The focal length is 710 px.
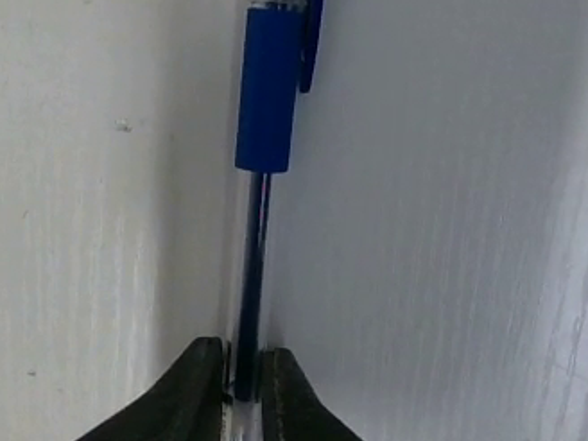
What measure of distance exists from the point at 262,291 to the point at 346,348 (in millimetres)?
22

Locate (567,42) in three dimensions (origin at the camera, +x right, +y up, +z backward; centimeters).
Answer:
(5.0, 3.3, -13.5)

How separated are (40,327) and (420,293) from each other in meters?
0.083

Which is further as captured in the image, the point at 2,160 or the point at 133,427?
the point at 2,160

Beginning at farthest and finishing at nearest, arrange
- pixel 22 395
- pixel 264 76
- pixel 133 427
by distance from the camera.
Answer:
pixel 22 395, pixel 264 76, pixel 133 427

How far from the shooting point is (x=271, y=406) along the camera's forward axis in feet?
0.364

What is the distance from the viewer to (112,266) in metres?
0.149

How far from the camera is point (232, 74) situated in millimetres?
139

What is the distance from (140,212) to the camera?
14.6cm

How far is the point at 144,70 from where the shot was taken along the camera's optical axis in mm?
140

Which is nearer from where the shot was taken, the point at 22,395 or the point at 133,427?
the point at 133,427

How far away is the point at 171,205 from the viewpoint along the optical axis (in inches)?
5.72

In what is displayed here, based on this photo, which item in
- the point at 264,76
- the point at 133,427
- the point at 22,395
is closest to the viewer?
the point at 133,427

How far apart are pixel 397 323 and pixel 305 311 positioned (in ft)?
0.063

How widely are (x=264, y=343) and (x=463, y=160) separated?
0.182 ft

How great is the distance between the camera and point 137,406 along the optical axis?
0.103 meters

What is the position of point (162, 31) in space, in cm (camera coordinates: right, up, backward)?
(-2.6, 3.6, -13.8)

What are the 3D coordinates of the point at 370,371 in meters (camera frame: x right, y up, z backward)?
(0.016, -0.033, -0.150)

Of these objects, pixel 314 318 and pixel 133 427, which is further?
pixel 314 318

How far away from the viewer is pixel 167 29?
0.138 m

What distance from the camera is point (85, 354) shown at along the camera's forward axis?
6.03 inches

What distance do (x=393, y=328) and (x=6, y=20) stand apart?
3.92 inches

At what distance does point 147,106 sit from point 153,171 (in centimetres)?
1.3
